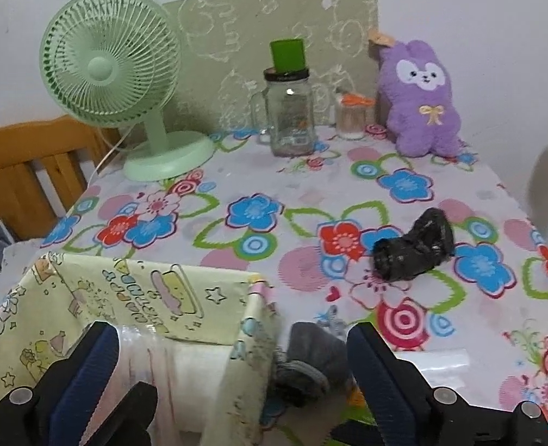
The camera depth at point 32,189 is 0.72 meters.
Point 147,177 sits 0.52 meters from the camera.
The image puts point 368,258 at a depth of 0.34 meters.
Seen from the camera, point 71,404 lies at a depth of 0.07 meters.
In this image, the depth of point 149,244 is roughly 0.39 meters.
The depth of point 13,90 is 0.58 meters.
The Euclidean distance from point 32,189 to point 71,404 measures 0.89 meters.
